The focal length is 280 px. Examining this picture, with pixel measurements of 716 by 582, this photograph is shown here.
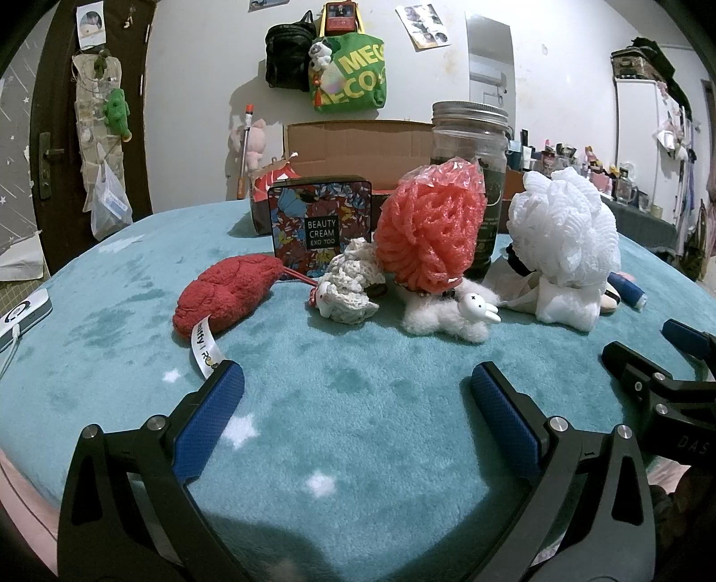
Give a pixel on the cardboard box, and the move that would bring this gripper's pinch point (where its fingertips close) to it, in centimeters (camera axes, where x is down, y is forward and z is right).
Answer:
(358, 148), offset (-29.2, 34.3, 0.5)

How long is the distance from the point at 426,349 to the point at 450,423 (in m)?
0.04

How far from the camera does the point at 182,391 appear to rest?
0.10m

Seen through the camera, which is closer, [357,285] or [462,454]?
[462,454]

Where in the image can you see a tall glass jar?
(490, 160)

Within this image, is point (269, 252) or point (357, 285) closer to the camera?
point (357, 285)

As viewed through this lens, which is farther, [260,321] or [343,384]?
[260,321]

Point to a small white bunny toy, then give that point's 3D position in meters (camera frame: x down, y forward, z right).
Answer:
(452,314), at (0.014, 0.131, 0.048)

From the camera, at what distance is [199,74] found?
0.92 m

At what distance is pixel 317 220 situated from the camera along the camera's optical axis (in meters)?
0.18

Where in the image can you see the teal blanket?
[358,403]

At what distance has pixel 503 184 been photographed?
0.17 metres

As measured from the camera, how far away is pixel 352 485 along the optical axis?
0.07 metres

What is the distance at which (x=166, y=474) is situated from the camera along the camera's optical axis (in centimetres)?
4.3

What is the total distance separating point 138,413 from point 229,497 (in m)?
0.06

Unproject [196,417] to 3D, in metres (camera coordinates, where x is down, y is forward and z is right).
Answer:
(0.041, 0.068, -0.049)

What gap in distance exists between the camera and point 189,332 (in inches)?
4.63

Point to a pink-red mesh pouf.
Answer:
[430, 233]

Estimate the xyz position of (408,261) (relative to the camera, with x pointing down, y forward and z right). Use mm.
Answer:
(-12, 131, 25)

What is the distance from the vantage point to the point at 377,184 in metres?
0.51

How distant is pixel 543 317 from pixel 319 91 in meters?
1.18
